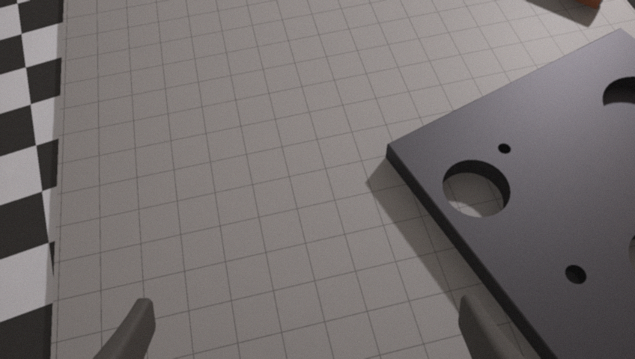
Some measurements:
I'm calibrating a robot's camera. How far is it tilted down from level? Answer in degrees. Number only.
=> 59
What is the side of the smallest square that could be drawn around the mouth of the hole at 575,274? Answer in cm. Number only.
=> 0.8
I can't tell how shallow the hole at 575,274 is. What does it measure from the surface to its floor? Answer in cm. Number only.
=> 0.7
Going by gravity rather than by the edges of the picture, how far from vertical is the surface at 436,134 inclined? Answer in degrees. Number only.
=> 90
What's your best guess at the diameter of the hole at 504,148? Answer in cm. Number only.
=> 0.6
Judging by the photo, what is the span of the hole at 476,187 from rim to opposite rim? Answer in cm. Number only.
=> 3.0
